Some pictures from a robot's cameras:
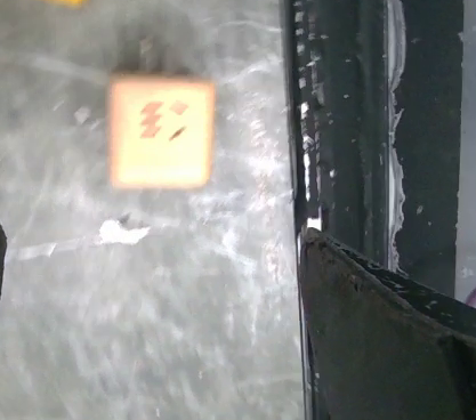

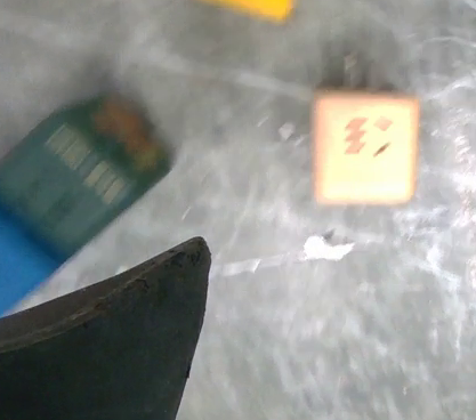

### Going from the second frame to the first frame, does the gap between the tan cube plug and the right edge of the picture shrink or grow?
Grow.

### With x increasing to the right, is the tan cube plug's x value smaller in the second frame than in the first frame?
No.

